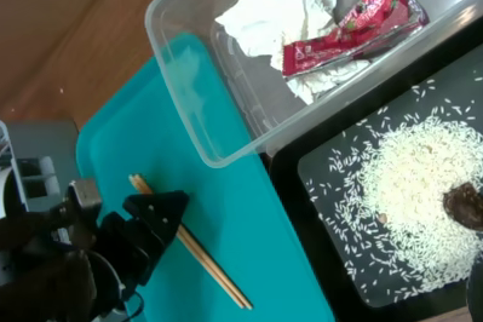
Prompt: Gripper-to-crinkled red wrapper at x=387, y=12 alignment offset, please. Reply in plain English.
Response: 9.6 centimeters right and 1.9 centimeters up, roughly.

